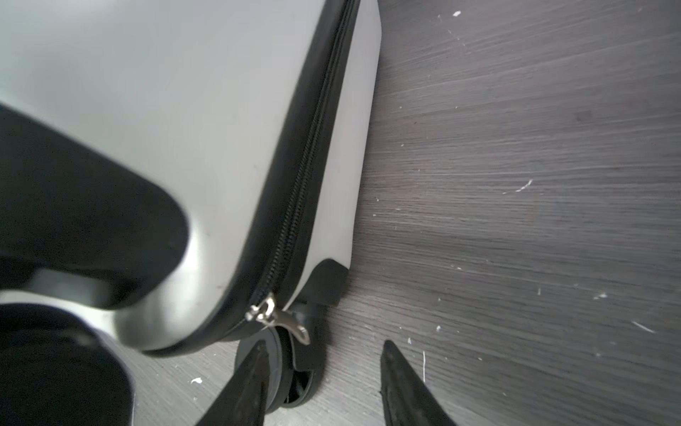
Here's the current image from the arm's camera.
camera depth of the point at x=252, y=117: 0.099 metres
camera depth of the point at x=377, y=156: 0.243 metres
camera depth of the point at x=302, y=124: 0.120 metres
